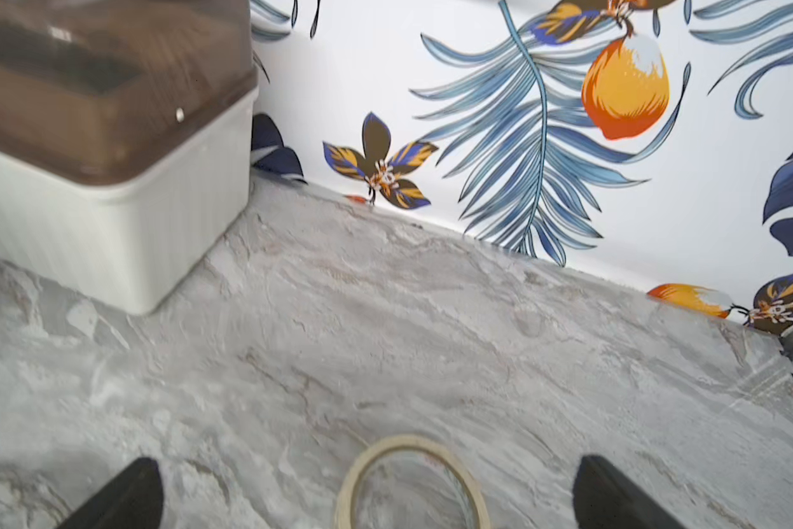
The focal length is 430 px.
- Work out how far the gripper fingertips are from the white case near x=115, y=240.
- about 267 mm
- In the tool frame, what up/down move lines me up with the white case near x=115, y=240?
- down 42 mm
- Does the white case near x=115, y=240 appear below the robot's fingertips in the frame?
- no
